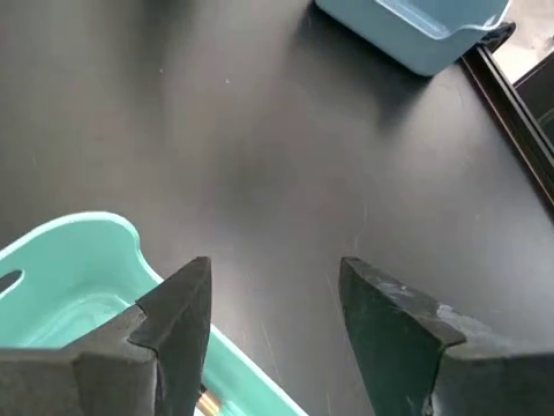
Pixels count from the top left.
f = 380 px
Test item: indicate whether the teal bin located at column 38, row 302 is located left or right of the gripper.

Left

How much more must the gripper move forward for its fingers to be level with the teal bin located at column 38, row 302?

About 79mm

